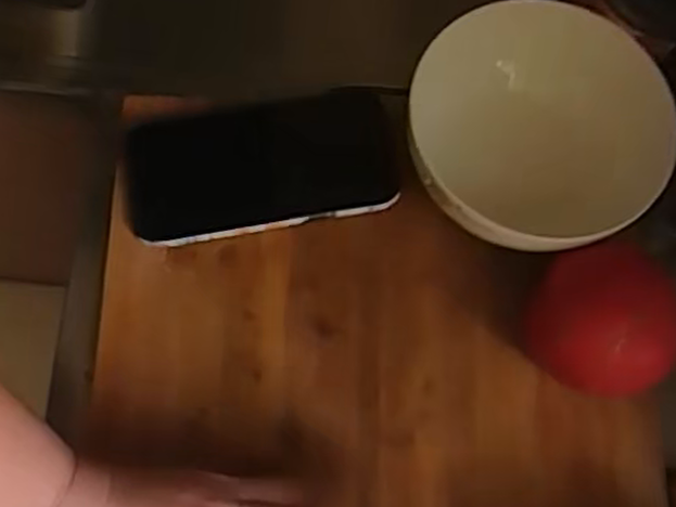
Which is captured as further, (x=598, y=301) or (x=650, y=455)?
(x=650, y=455)

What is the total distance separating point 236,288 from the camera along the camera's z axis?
473 mm

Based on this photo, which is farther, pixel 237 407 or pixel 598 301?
pixel 237 407

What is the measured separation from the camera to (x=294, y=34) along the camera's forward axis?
0.653 metres

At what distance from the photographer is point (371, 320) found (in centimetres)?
47.5

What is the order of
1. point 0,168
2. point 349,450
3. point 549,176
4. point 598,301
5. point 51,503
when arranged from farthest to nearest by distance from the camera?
point 0,168 → point 549,176 → point 349,450 → point 598,301 → point 51,503

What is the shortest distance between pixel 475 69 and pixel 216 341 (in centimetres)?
22.7

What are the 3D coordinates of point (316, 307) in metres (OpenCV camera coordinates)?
(-0.013, 0.033, 0.474)

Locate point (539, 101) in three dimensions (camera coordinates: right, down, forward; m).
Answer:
(0.122, -0.092, 0.485)

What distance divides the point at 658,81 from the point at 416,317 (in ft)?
0.639

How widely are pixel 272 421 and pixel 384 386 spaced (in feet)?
0.227

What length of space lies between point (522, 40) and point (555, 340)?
0.180 metres

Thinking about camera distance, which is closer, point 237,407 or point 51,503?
point 51,503

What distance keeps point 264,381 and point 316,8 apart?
0.340 meters

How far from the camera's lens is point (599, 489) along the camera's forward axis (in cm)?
44.6

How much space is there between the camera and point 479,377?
46.6 centimetres

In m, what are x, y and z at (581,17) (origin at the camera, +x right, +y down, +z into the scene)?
(0.139, -0.135, 0.461)

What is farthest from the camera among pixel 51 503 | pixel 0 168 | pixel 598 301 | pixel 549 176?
pixel 0 168

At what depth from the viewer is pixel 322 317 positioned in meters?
0.473

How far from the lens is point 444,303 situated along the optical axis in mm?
478

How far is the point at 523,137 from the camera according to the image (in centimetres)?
49.5

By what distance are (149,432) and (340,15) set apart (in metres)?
0.377

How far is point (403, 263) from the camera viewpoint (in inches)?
18.98
